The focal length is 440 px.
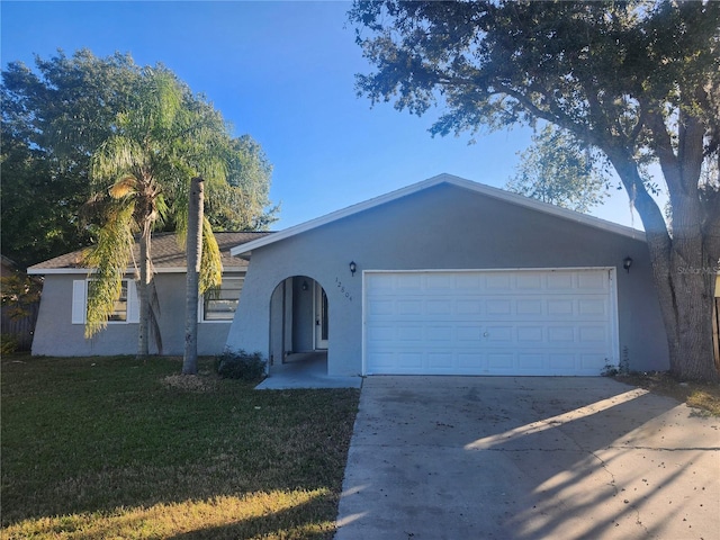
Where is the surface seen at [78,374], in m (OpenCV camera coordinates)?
(-6.58, 2.43, 10.19)

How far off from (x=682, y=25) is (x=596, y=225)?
151 inches

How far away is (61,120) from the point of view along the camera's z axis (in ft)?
54.2

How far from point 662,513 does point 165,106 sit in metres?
12.2

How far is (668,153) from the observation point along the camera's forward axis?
8.40 metres

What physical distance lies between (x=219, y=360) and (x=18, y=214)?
16.6 meters

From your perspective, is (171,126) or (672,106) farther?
(171,126)

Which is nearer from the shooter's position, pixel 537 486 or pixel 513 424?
pixel 537 486

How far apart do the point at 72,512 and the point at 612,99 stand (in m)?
9.58

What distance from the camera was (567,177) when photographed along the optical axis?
12.5 m

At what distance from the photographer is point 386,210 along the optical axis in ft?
32.2

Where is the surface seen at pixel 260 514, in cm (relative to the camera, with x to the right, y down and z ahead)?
(-83, 203, 362)

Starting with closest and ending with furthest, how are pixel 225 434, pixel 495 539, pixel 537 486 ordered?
pixel 495 539 → pixel 537 486 → pixel 225 434

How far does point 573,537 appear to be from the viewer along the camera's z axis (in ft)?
11.1

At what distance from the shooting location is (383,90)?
9531mm

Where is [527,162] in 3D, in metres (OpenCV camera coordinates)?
(6.32, -4.06, 16.48)

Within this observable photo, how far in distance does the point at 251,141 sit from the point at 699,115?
21.2 meters

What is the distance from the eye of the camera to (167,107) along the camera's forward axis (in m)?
11.0

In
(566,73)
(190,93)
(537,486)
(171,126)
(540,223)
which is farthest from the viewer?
(190,93)

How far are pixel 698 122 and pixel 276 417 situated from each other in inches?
358

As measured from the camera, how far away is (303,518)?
3.59 m

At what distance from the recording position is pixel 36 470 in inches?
183

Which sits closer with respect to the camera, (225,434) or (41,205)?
(225,434)
